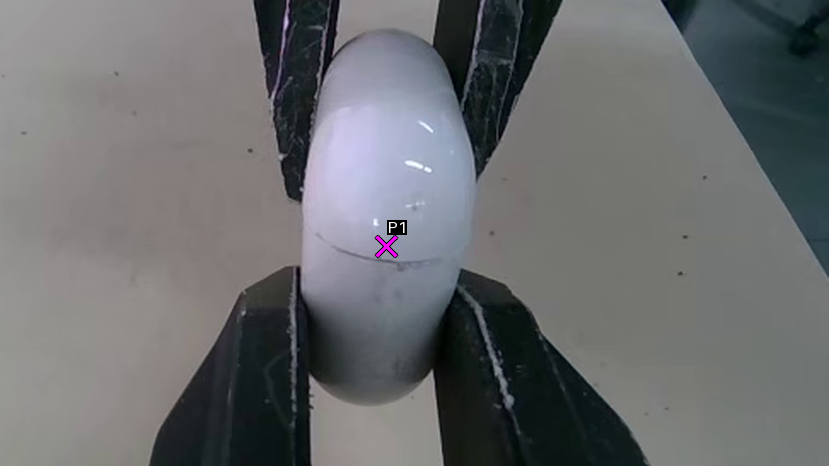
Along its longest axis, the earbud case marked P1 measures 0.051 m.
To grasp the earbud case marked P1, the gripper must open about 0.019 m.
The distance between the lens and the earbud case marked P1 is 0.072 m.
